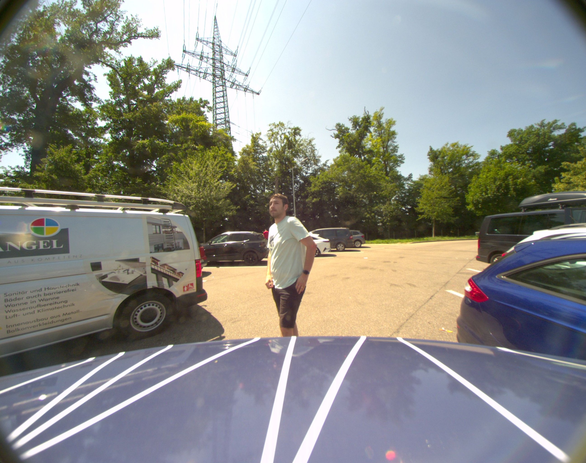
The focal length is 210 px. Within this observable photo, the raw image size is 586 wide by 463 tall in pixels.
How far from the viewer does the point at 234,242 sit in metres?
9.66

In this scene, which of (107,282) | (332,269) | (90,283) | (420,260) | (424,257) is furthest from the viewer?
(424,257)

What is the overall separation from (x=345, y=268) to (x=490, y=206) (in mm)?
27992

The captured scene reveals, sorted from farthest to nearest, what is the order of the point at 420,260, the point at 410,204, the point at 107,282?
the point at 410,204, the point at 420,260, the point at 107,282

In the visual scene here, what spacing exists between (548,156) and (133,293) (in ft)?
242

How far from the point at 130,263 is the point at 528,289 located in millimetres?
4223

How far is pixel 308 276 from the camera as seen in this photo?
2017 mm

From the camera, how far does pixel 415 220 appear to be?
112 ft

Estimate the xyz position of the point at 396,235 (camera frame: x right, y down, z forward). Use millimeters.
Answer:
(16924, 263, 34100)

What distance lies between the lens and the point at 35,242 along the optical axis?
2.39 metres

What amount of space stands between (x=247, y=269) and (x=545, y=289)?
28.9ft

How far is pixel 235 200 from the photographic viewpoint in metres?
23.1

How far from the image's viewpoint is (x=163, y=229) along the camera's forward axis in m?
3.30

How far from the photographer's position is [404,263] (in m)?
9.85

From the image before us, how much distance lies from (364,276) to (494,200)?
28271 millimetres

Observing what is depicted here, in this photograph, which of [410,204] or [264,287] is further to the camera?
[410,204]

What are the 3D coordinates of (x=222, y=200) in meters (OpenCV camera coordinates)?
(-6.60, -3.07, 18.88)

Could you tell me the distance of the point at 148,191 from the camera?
2137 cm

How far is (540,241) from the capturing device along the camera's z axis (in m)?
3.46

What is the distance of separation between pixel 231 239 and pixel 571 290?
953 cm

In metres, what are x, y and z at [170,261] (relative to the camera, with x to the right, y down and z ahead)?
(-1.96, 0.45, 3.26)

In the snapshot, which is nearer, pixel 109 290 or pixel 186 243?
pixel 109 290

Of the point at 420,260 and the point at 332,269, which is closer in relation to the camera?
the point at 332,269
